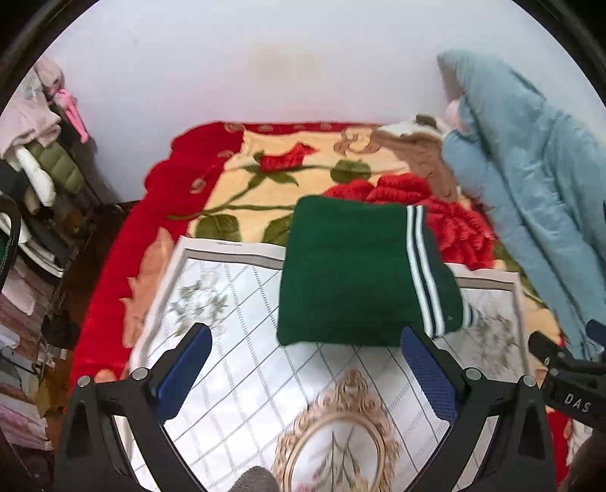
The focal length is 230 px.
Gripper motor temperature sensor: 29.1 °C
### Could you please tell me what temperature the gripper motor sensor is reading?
29.1 °C

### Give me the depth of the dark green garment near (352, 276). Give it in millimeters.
379

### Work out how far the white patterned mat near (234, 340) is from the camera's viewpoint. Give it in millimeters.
378

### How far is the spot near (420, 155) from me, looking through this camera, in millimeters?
600

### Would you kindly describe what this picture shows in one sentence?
A pair of black gripper jaws reaches toward a folded green cloth lying on a white patterned mat, with a red floral blanket beneath, a light blue cover to the right and clothes piled on the left.

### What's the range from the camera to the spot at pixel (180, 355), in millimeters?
81

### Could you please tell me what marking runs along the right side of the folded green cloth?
Two white stripes

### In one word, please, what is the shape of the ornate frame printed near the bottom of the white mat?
Oval

